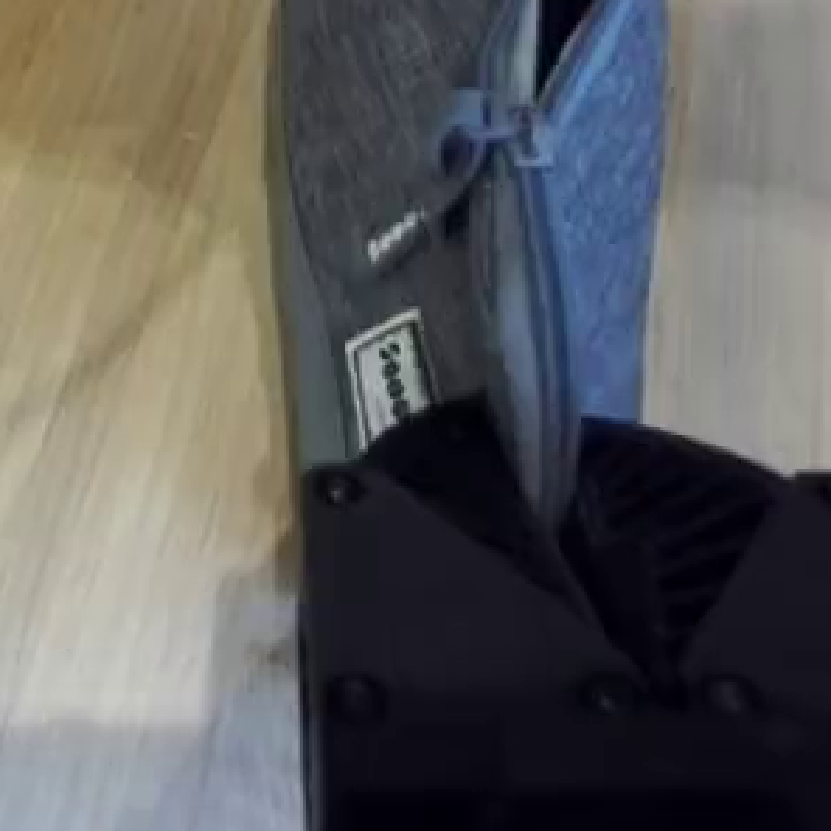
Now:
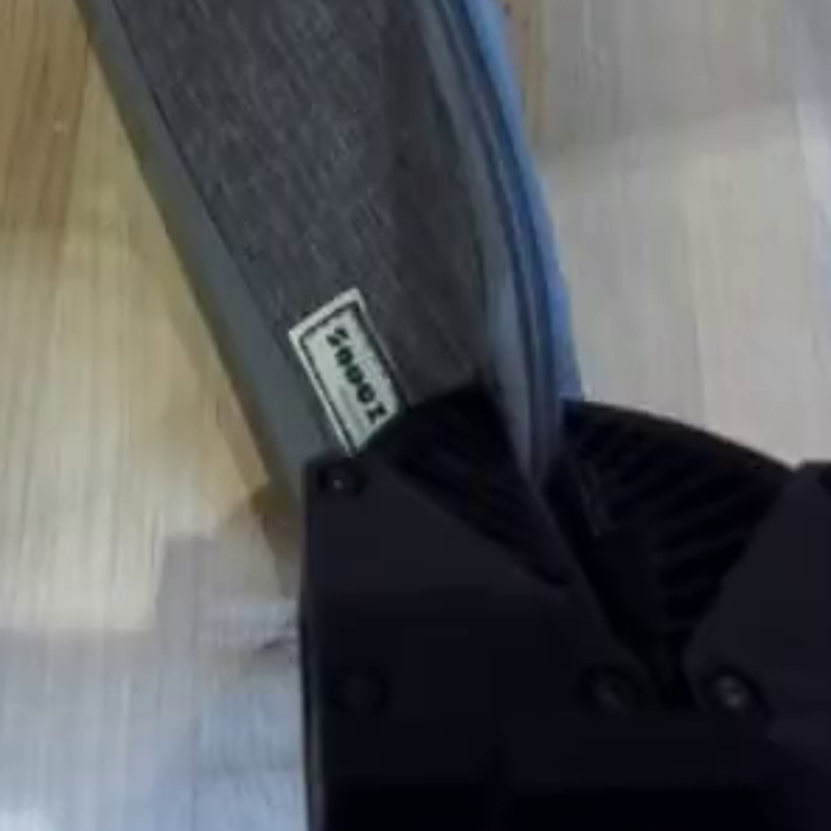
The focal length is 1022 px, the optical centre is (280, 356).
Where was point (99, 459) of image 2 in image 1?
[171, 438]
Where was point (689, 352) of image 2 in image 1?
[808, 436]
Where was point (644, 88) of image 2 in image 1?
[792, 167]
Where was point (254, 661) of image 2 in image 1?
[286, 660]
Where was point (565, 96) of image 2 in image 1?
[704, 166]
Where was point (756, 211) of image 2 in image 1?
out of view
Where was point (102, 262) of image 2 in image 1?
[208, 260]
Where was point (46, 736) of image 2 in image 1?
[70, 690]
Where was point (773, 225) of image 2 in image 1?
out of view
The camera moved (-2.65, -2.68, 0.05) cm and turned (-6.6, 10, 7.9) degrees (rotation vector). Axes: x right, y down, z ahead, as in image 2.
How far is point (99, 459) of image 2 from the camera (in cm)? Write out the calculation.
Match in image 1: (171, 438)
Lens distortion: small
With the camera's turn undone = (171, 438) rotated by (6.6, -10, -7.9) degrees = (-9, 348)
Disparity in y = 348 - 459 = -111 px
Pixels from centre = 348 - 356 = -8 px
Depth = (focal length * move down - pixels from centre * move ahead) / disparity = (1022 * (-2.68) - (-8) * 0.05) / (-111) = (-2738.96 - (-0.4)) / (-111) = -2738.56 / (-111) = 24.7 cm
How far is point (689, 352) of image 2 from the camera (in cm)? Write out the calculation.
Match in image 1: (808, 436)
Lens distortion: small
With the camera's turn undone = (808, 436) rotated by (6.6, -10, -7.9) degrees = (597, 260)
Disparity in x = 597 - 689 = -92 px
Pixels from centre = 597 - 280 = 317 px
Depth = (focal length * move right - pixels from centre * move ahead) / disparity = (1022 * (-2.65) - 317 * 0.05) / (-92) = (-2708.3 - 15.85) / (-92) = -2724.15 / (-92) = 29.6 cm
